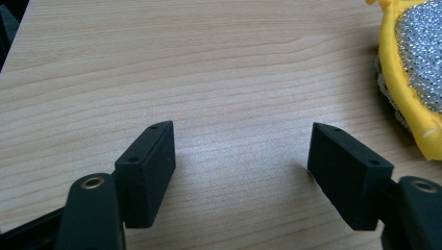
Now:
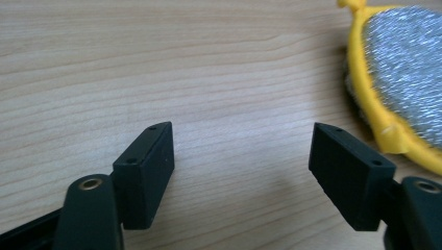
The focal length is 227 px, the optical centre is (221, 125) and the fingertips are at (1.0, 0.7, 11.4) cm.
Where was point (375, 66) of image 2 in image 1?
[412, 61]
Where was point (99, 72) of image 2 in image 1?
[122, 77]
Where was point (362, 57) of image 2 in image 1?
[396, 53]
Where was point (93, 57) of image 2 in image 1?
[117, 64]
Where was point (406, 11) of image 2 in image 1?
out of view
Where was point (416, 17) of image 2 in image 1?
out of view
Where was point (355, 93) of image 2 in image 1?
[390, 92]
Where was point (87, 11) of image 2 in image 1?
[114, 23]
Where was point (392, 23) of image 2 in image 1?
[431, 15]
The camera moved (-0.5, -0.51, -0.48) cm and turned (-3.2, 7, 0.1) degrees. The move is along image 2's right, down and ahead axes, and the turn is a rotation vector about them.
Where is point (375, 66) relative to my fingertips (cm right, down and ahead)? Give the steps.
Same point in image 1: (412, 61)
Lens distortion: small
Without the rotation = (412, 61) rotated by (3.2, -7, -0.1) degrees = (371, 53)
Parallax in y = 53 - 66 = -13 px
Pixels from centre = 53 - 125 = -72 px
Depth = (focal length × move down - pixels from centre × move ahead) / parallax = (227 × (-0.51) - (-72) × (-0.48)) / (-13) = (-115.77 - 34.56) / (-13) = -150.33 / (-13) = 11.6 cm
Right of the camera ≈ 8.0 cm
Down from the camera ≈ -3.1 cm
Offset = (right, down, depth) - fingertips = (8.0, -3.1, 11.6) - (1.0, 0.7, 11.4) = (7.0, -3.8, 0.2) cm
Would the fingertips close on that exact spot? no
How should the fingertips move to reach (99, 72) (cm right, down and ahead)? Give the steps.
Same point in image 1: (122, 77)
Lens distortion: small
Without the rotation = (122, 77) rotated by (3.2, -7, -0.1) degrees = (85, 60)
Parallax in x = 85 - 99 = -14 px
Pixels from centre = 85 - 221 = -136 px
Depth = (focal length × move right - pixels from centre × move ahead) / parallax = (227 × (-0.5) - (-136) × (-0.48)) / (-14) = (-113.5 - 65.28) / (-14) = -178.78 / (-14) = 12.8 cm
Right of the camera = (x - centre x) × depth / focal length = (99 - 221) × 12.8 / 227 = -6.9 cm
Down from the camera = (y - centre y) × depth / focal length = (72 - 125) × 12.8 / 227 = -3.0 cm
Offset = (right, down, depth) - fingertips = (-6.9, -3.0, 12.8) - (1.0, 0.7, 11.4) = (-7.9, -3.7, 1.4) cm
Would the fingertips close on that exact spot? no
